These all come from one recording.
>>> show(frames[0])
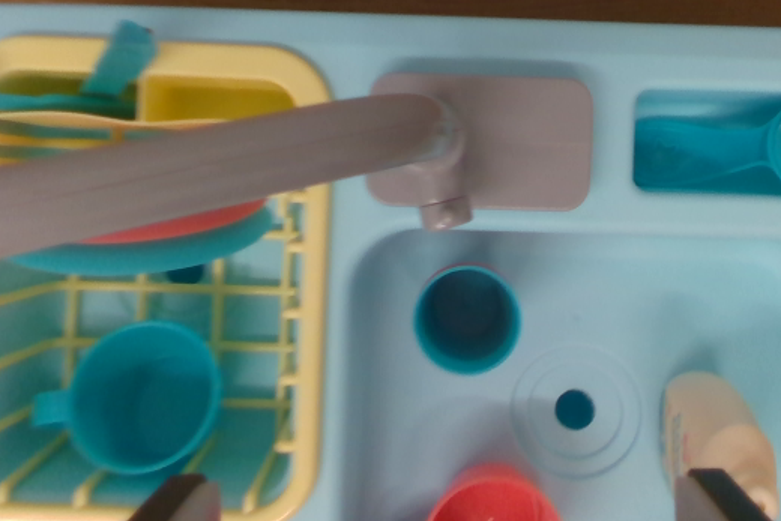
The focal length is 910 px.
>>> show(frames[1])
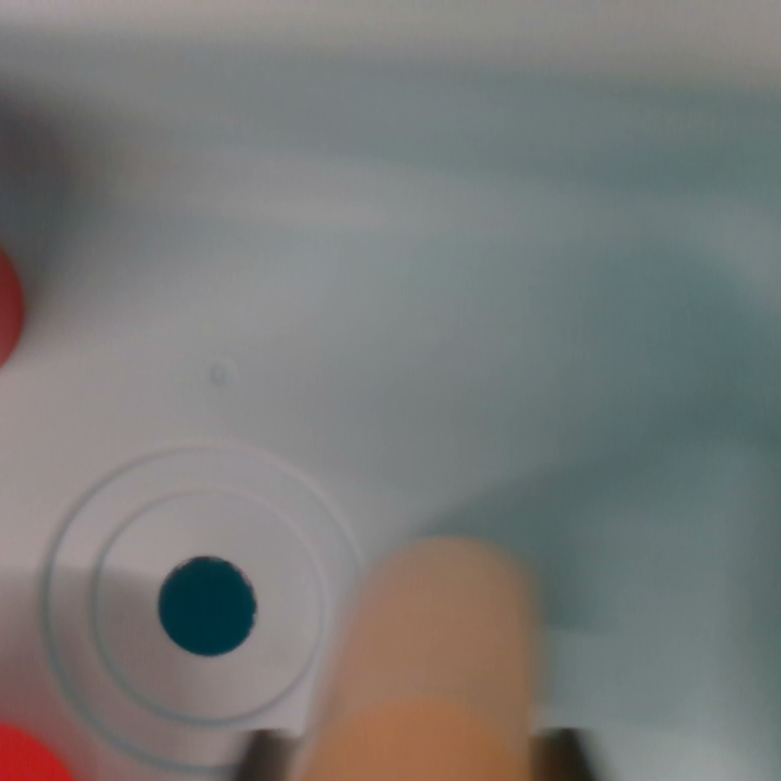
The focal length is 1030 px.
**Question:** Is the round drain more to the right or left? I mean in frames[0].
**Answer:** right

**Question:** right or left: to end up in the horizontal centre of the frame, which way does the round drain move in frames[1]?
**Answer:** right

